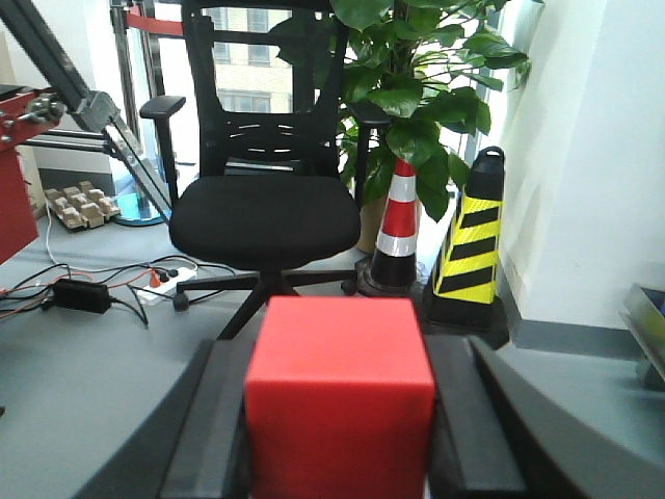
In terms of distance to the camera, which is greater: the magnetic block @ (342, 391) or pixel (268, 176)?
(A) the magnetic block @ (342, 391) (B) pixel (268, 176)
B
In terms of distance to the camera, which is greater: pixel (427, 166) or pixel (164, 150)?
(A) pixel (427, 166) (B) pixel (164, 150)
A
In terms of distance to the camera, which is greater: pixel (291, 396) or pixel (222, 115)?
(A) pixel (291, 396) (B) pixel (222, 115)
B
